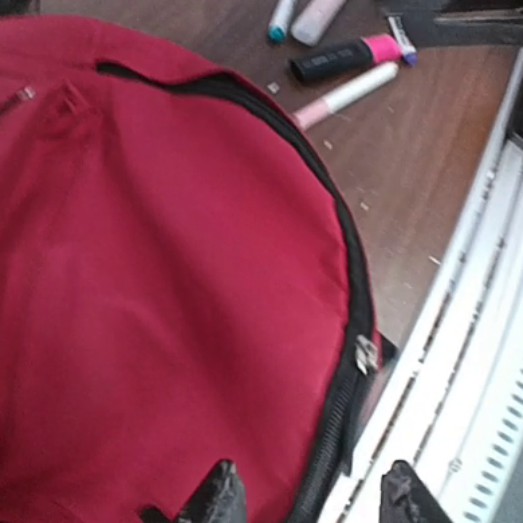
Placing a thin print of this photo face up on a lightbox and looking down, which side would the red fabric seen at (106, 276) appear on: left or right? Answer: Left
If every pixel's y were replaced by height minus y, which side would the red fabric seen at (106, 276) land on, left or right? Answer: Left
